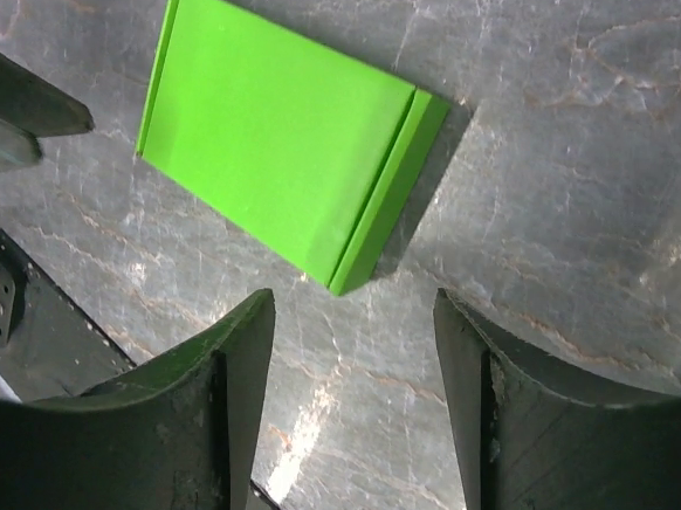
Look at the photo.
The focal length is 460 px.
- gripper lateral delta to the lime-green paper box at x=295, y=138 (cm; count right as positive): -2.1
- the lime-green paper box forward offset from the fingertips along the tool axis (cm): 6.0
